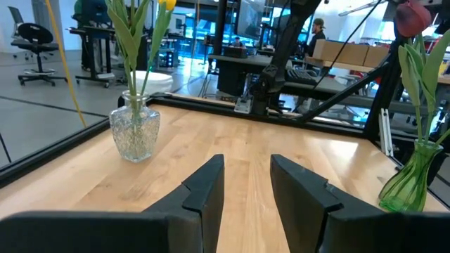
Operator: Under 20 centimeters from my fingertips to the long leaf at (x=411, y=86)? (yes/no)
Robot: No.
